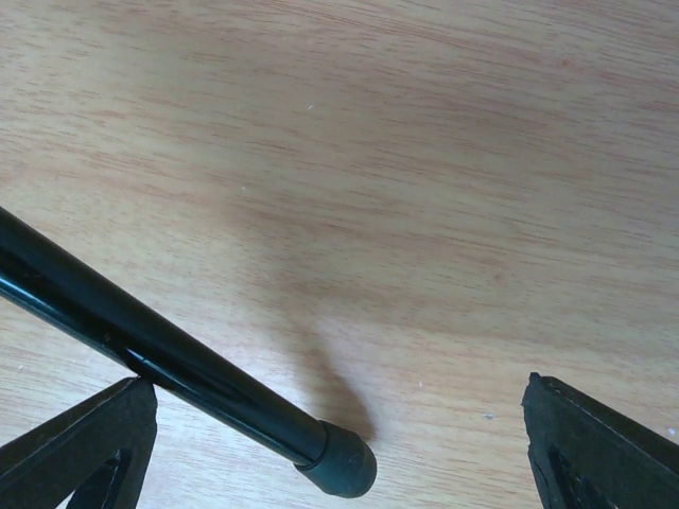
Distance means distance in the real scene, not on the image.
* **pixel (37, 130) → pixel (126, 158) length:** 0.03 m
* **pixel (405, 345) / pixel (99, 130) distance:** 0.12 m
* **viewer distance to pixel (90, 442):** 0.07 m
